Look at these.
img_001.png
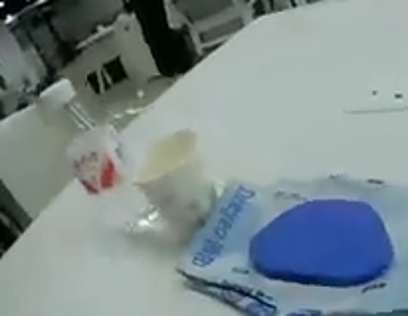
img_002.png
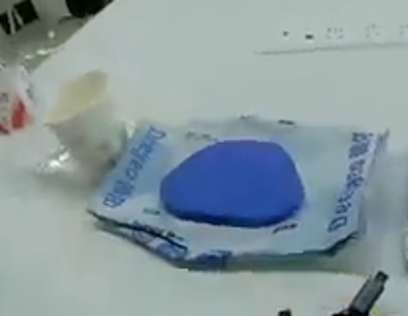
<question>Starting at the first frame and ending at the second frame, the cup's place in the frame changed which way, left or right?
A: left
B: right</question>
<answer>A</answer>
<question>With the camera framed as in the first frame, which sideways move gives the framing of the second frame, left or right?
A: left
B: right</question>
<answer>B</answer>
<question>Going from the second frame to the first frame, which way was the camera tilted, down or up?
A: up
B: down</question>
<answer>A</answer>
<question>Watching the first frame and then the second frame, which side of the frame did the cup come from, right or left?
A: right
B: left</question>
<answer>A</answer>
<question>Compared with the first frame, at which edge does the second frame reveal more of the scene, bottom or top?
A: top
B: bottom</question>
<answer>B</answer>
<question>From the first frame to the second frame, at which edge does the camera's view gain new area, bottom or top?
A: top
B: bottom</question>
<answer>B</answer>
